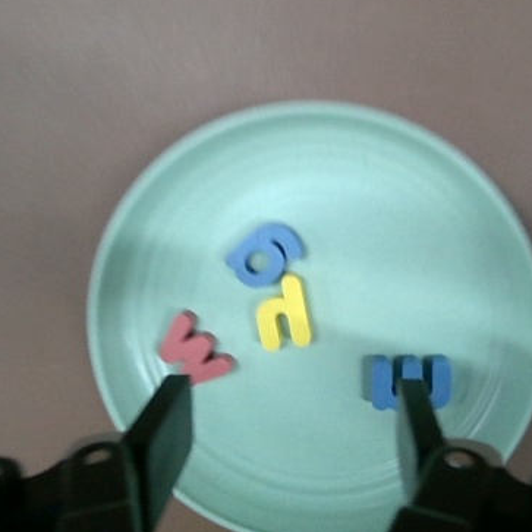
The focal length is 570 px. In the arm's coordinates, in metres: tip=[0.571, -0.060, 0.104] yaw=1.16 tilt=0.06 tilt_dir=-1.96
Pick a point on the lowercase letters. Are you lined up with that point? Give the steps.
Lowercase letters: pixel (282, 317)
Going straight down, the gripper lands at: (322, 318)
Error right in the picture ≈ -0.018 m
Error up in the picture ≈ 0.002 m
Picture right, in the arm's axes = (cos(yaw), sin(yaw)) = (cos(1.16), sin(1.16)) = (0.399, 0.917)
Picture up, in the arm's axes = (-sin(yaw), cos(yaw)) = (-0.917, 0.399)
Move = error right · picture right + error up · picture up = -0.018 · (0.399, 0.917) + 0.002 · (-0.917, 0.399) = (-0.009, -0.016) m
Goal = tip + move = (0.571, -0.060) + (-0.009, -0.016) = (0.562, -0.076) m
Distance to move = √((-0.009)² + (-0.016)²) = 0.018 m
Lined up (within 0.02 m)? 0.018 < 0.02, so yes
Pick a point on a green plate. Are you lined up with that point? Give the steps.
Green plate: pixel (471, 216)
Going straight down, the gripper lands at: (322, 318)
Error right in the picture ≈ 0.068 m
Error up in the picture ≈ 0.049 m
Picture right, in the arm's axes = (cos(yaw), sin(yaw)) = (cos(1.16), sin(1.16)) = (0.399, 0.917)
Picture up, in the arm's axes = (-sin(yaw), cos(yaw)) = (-0.917, 0.399)
Move = error right · picture right + error up · picture up = 0.068 · (0.399, 0.917) + 0.049 · (-0.917, 0.399) = (-0.018, 0.082) m
Goal = tip + move = (0.571, -0.060) + (-0.018, 0.082) = (0.553, 0.022) m
Distance to move = √((-0.018)² + 0.082²) = 0.084 m
Lined up (within 0.02 m)? 0.084 ≥ 0.02, so no
